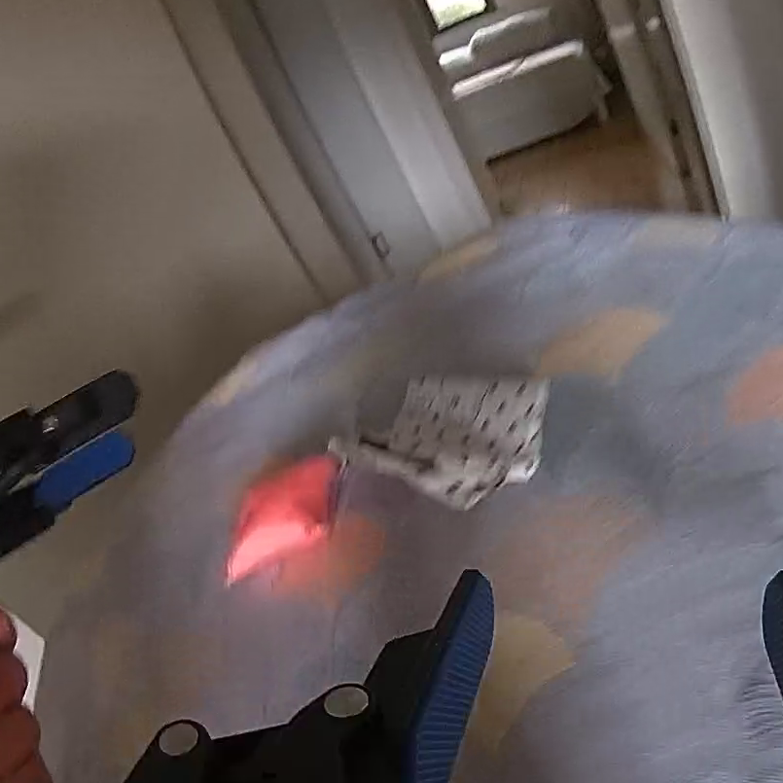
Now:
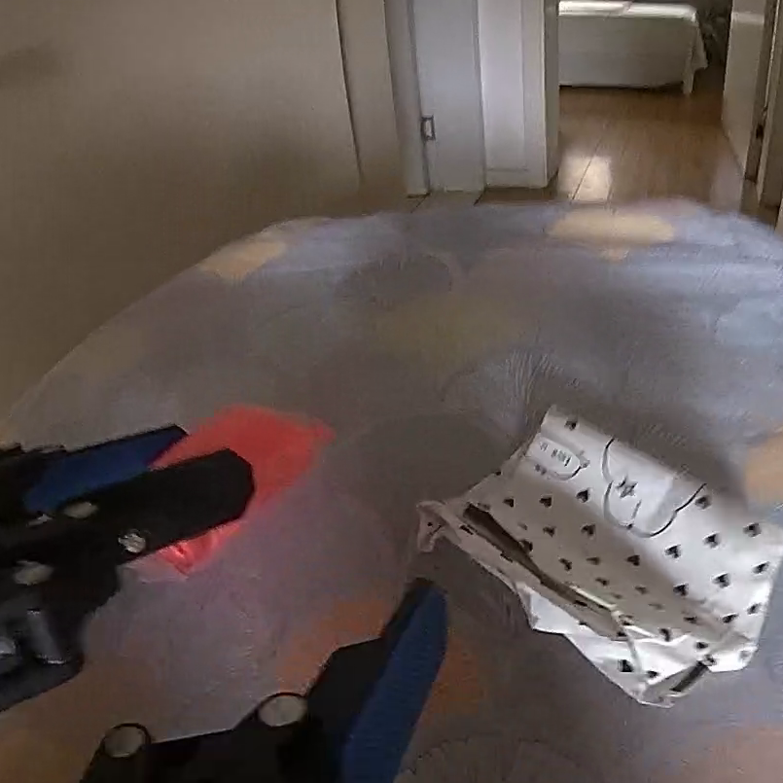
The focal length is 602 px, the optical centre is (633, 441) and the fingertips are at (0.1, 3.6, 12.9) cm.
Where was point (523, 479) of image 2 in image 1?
[403, 421]
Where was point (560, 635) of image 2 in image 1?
[425, 494]
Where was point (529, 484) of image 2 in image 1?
[406, 423]
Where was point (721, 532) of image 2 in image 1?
[505, 399]
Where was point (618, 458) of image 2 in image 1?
[448, 386]
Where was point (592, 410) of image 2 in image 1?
[446, 372]
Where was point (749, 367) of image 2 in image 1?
[546, 304]
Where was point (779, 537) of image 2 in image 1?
[538, 386]
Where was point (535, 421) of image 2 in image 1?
[406, 388]
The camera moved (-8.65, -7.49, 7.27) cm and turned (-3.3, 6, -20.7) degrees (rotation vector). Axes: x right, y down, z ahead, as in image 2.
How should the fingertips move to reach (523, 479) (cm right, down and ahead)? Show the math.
Match in image 1: (403, 421)
Lens distortion: small
Without the rotation = (403, 421) rotated by (3.3, -6, 20.7) degrees = (357, 289)
Disparity in y = 289 - 479 = -190 px
Pixels from centre = 289 - 441 = -152 px
Depth = (focal length * move down - pixels from centre * move ahead) / disparity = (602 * (-7.49) - (-152) * 7.27) / (-190) = (-4508.98 - (-1105.04)) / (-190) = -3403.94 / (-190) = 17.9 cm
Right of the camera = (x - centre x) * depth / focal length = (523 - 633) * 17.9 / 602 = -3.3 cm
Down from the camera = (y - centre y) * depth / focal length = (479 - 441) * 17.9 / 602 = 1.1 cm
Offset = (right, down, depth) - fingertips = (-3.3, 1.1, 17.9) - (0.1, 3.6, 12.9) = (-3.4, -2.5, 5.0) cm
Between the fingers? no
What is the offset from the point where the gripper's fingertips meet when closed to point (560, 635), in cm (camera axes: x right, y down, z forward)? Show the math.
Match in image 1: (425, 494)
Lens distortion: small
Without the rotation = (425, 494) rotated by (3.3, -6, 20.7) degrees = (353, 370)
Disparity in y = 370 - 635 = -265 px
Pixels from centre = 370 - 441 = -71 px
Depth = (focal length * move down - pixels from centre * move ahead) / disparity = (602 * (-7.49) - (-71) * 7.27) / (-265) = (-4508.98 - (-516.17)) / (-265) = -3992.81 / (-265) = 15.1 cm
Right of the camera: about -1.9 cm
Down from the camera: about 5.1 cm
Offset = (right, down, depth) - fingertips = (-1.9, 5.1, 15.1) - (0.1, 3.6, 12.9) = (-2.0, 1.5, 2.2) cm
Between the fingers? no
